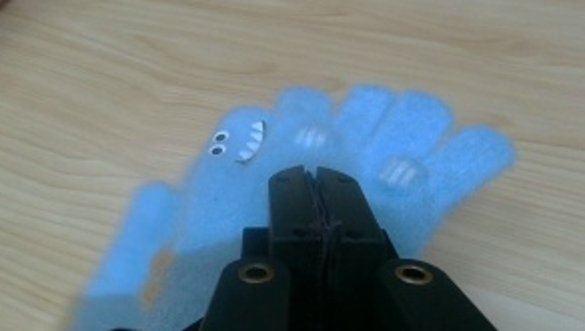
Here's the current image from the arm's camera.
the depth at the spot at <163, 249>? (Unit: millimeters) Roughly 186 mm
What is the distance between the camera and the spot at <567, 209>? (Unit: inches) Roughly 7.7 in
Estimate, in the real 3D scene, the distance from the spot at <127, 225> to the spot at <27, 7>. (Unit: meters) Roughly 0.214 m
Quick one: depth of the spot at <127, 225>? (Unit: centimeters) Roughly 19.6 cm
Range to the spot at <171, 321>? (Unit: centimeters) Roughly 16.3 cm
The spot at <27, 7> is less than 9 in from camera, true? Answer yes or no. No
